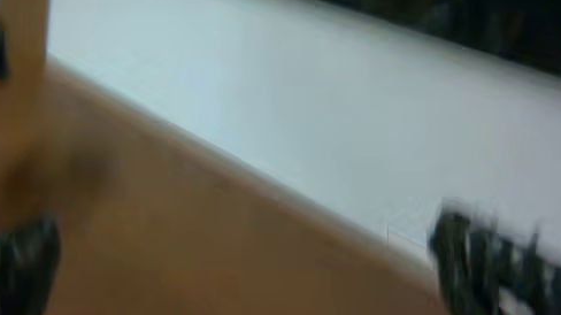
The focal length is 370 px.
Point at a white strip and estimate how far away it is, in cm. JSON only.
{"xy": [335, 109], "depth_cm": 71.6}
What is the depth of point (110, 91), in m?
1.009
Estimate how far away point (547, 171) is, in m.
0.575
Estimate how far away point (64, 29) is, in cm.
104.5
